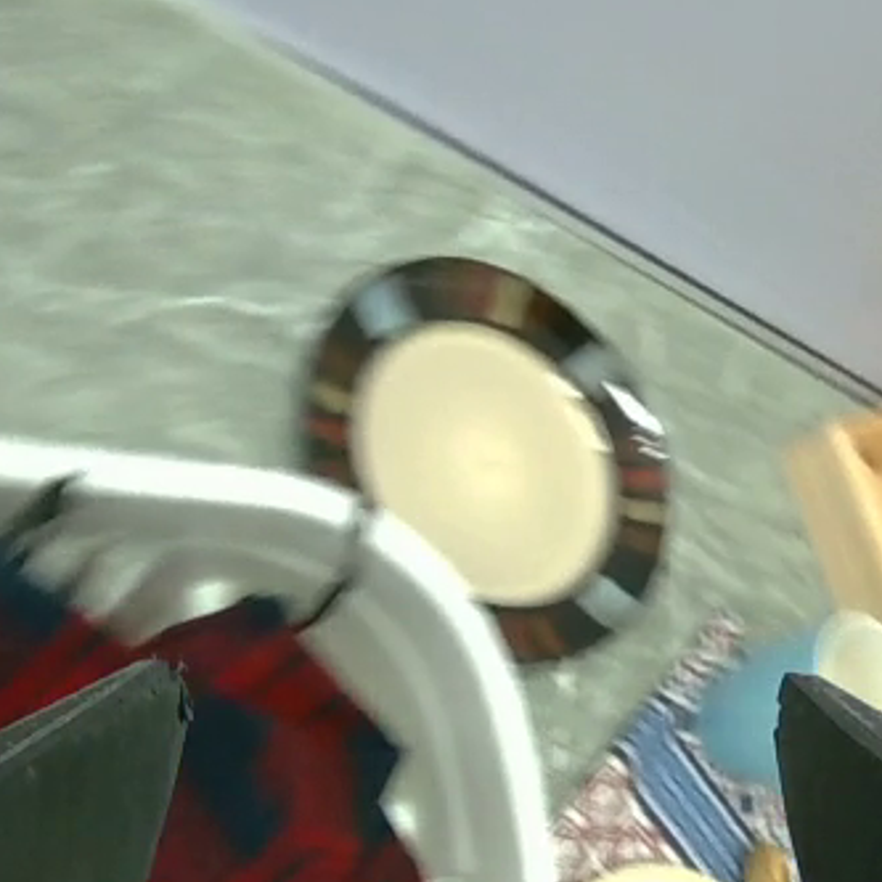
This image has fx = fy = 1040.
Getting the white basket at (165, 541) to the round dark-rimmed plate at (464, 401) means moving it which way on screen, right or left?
right
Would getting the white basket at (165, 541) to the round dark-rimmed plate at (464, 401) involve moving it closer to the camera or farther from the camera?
farther
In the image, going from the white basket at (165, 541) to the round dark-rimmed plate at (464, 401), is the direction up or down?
up
